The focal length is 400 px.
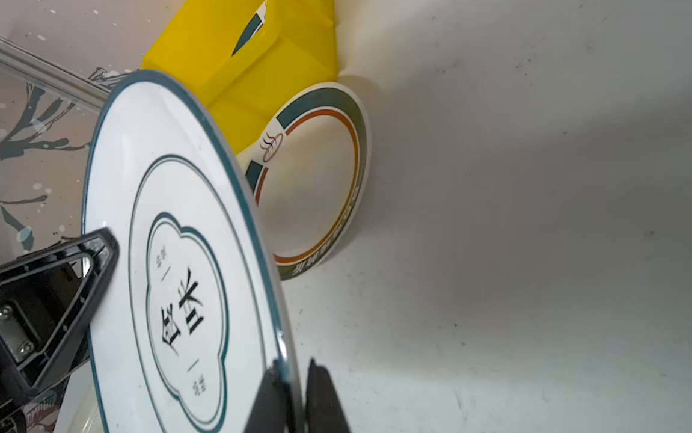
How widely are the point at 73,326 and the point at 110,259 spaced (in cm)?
3.8

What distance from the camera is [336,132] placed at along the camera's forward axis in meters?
0.372

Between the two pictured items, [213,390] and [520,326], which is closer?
[213,390]

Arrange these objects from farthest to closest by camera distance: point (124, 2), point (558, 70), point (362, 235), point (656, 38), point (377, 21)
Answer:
1. point (124, 2)
2. point (377, 21)
3. point (362, 235)
4. point (558, 70)
5. point (656, 38)

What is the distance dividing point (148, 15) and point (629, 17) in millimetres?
653

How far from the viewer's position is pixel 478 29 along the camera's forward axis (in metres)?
0.297

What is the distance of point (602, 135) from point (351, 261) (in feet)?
0.579

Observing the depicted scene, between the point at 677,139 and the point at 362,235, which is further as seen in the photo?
the point at 362,235

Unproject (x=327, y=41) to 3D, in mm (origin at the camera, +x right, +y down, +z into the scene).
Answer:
(-20, -169, 400)

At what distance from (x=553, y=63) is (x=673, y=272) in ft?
0.405

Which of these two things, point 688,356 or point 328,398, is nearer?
point 328,398

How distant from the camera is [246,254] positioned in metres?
0.099

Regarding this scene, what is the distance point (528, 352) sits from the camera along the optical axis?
8.88 inches

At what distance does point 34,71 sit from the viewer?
2.312ft

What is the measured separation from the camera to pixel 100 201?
192 mm

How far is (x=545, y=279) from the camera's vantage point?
22.8cm

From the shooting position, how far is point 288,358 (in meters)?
0.090

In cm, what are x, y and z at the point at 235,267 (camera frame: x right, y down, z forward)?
(-3.5, 1.4, 12.7)

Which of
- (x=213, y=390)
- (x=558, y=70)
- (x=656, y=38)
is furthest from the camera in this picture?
(x=558, y=70)

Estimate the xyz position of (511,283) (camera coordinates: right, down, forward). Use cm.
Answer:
(8.7, 3.2, 23.9)

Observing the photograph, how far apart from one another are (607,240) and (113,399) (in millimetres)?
251

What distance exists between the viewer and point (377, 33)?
375 mm

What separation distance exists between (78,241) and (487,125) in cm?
25.0
